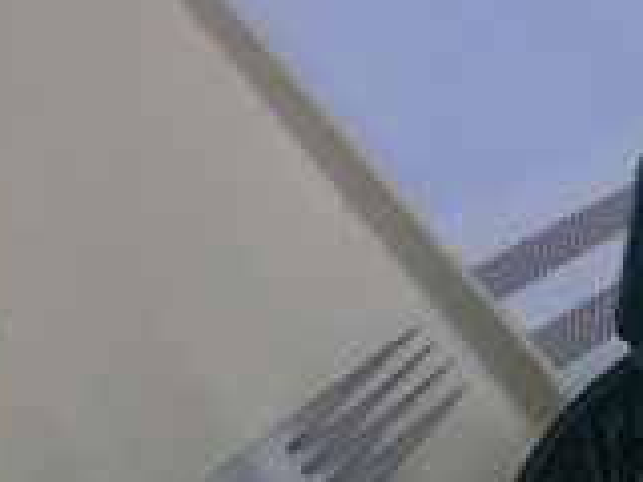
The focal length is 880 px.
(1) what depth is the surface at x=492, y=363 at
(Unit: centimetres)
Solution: about 22.5 centimetres
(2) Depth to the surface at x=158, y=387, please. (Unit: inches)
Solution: about 8.2 inches
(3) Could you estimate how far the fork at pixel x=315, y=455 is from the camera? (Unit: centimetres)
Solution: about 20.6 centimetres
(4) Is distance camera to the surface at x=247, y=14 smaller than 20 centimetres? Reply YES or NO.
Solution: NO
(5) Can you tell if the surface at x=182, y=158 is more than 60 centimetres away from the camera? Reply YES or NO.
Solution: NO
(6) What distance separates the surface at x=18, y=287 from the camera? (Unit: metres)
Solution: about 0.218 metres
